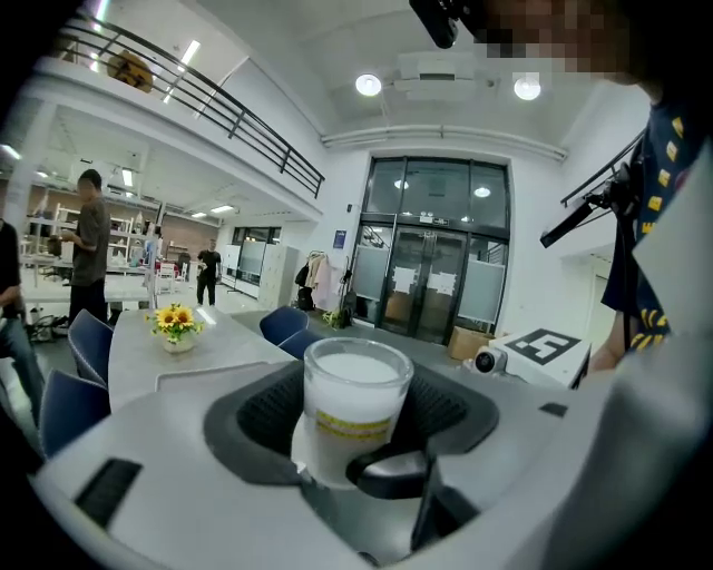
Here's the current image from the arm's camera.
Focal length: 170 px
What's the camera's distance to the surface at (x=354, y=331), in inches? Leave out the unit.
137.1
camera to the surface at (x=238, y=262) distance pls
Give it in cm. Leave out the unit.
551.6
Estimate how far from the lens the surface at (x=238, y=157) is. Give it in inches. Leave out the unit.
76.8
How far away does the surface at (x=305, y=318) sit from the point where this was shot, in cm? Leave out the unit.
111.3
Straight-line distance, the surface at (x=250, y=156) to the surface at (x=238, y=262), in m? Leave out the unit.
4.495
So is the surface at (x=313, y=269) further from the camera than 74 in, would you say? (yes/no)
yes
